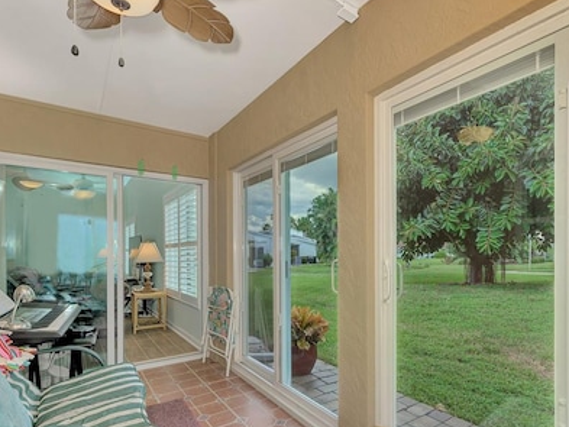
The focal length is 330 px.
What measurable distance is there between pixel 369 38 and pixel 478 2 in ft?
2.13

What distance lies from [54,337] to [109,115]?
2.38 m

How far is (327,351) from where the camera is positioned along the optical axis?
2.56 metres

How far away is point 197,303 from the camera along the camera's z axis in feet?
14.0

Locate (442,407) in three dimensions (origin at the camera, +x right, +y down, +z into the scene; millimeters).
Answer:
(825, 1011, 1549)

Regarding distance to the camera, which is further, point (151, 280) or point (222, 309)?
point (151, 280)

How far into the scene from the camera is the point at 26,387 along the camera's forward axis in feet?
6.49

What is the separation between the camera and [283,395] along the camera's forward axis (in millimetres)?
2705

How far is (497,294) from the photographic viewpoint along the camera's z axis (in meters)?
1.37

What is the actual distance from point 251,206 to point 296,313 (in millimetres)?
1347

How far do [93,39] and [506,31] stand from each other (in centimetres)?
249

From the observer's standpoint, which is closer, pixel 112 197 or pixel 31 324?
pixel 31 324

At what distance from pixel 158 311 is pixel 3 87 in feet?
9.18

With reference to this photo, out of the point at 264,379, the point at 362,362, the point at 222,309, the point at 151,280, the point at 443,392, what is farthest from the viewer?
the point at 151,280

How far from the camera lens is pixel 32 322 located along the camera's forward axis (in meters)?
2.61

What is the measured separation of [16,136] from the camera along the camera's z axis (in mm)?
3493

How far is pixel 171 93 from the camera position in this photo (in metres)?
3.22

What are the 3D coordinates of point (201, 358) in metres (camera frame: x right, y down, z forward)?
(-0.96, 1.76, 4.00)

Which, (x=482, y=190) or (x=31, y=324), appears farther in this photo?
(x=31, y=324)

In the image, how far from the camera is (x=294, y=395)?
261 cm

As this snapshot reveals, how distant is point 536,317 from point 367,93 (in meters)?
1.43

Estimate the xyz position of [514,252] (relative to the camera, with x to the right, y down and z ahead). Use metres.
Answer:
(0.99, 0.17, 1.31)

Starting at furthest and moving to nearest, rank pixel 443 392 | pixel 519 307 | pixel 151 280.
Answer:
1. pixel 151 280
2. pixel 443 392
3. pixel 519 307
